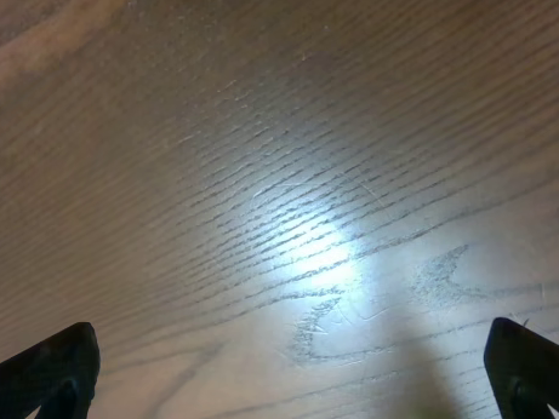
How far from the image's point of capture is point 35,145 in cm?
20.9

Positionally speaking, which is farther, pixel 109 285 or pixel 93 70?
pixel 109 285

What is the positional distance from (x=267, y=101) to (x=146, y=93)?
0.059 metres

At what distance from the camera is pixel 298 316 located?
239mm

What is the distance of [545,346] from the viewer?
0.246 feet

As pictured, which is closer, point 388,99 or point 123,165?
point 388,99

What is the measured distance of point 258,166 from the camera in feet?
0.657

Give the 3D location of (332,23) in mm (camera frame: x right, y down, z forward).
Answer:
(23, -80, 169)

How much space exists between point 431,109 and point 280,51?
7.4 centimetres

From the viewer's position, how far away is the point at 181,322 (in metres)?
0.251

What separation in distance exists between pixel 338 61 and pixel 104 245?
16.5cm

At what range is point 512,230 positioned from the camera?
201 mm

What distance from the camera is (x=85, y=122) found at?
20.1 cm

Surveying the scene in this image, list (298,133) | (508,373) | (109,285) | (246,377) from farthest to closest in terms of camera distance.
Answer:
1. (246,377)
2. (109,285)
3. (298,133)
4. (508,373)

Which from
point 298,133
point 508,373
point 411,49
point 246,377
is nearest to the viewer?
point 508,373

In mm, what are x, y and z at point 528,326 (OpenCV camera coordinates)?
(146, 68, 225)

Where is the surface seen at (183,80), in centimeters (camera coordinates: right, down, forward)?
(-4.5, -6.1, 18.6)

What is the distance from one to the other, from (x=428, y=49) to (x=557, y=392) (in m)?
0.144

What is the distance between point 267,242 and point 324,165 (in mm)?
55

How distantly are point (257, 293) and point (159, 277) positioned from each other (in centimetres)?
6.0

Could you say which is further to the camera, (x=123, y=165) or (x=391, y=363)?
(x=391, y=363)

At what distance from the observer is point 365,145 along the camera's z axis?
0.624ft

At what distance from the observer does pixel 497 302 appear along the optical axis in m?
0.220
